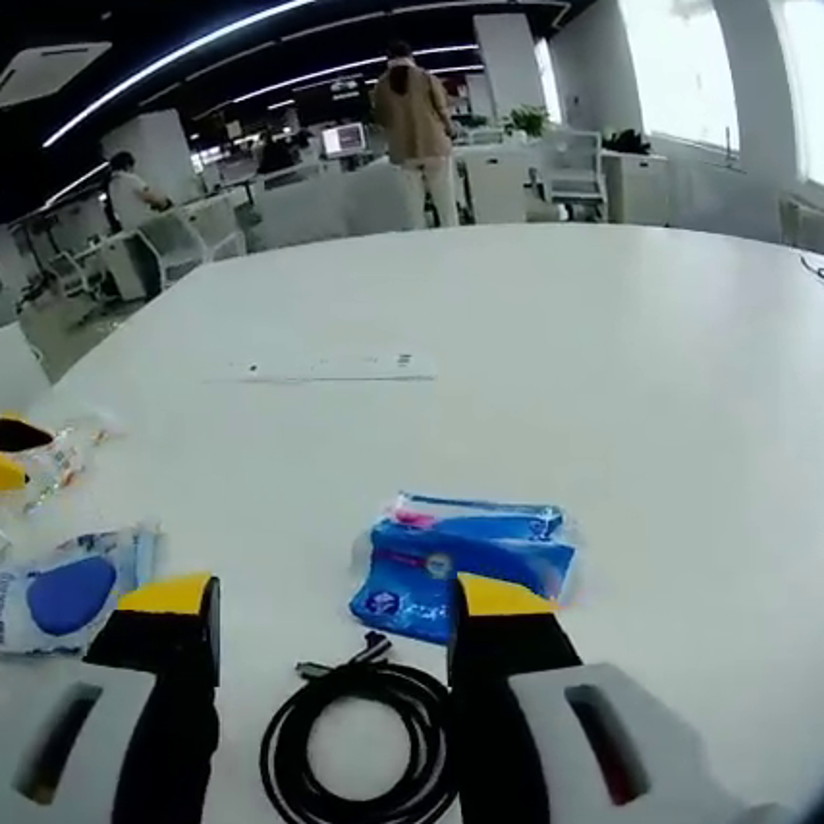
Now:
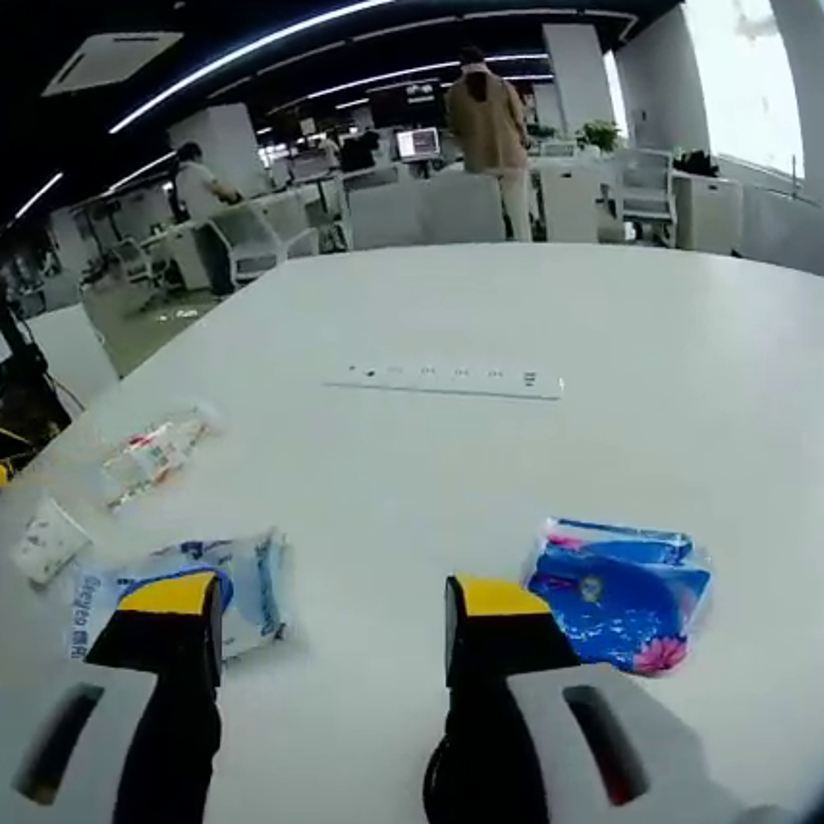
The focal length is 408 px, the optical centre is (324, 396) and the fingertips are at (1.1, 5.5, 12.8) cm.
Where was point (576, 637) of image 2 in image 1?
[427, 616]
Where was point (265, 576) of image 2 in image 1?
[137, 561]
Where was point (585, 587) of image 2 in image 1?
[432, 565]
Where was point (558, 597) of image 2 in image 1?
[406, 575]
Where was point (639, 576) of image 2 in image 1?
[493, 552]
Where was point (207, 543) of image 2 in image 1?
[97, 535]
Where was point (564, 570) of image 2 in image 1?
[407, 547]
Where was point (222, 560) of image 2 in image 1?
[108, 549]
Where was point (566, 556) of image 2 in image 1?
[403, 533]
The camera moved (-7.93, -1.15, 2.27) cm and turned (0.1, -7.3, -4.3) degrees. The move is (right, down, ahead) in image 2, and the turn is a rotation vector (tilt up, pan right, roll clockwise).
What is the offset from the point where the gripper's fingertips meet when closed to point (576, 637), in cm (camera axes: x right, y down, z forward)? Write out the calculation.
In image 1: (427, 616)
Lens distortion: too large to triangulate
Estimated depth ≈ 18.7 cm
Right of the camera ≈ 15.9 cm
Down from the camera ≈ 15.3 cm
Offset = (right, down, depth) − fingertips = (15.9, 15.3, 18.7) − (1.1, 5.5, 12.8) = (14.8, 9.8, 5.9) cm
Would the fingertips close on that exact spot? no
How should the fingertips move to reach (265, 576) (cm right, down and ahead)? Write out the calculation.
In image 1: (137, 561)
Lens distortion: too large to triangulate
Estimated depth ≈ 28.2 cm
Right of the camera ≈ -4.5 cm
Down from the camera ≈ 13.5 cm
Offset = (right, down, depth) − fingertips = (-4.5, 13.5, 28.2) − (1.1, 5.5, 12.8) = (-5.6, 8.0, 15.4) cm
Would the fingertips close on that exact spot? no
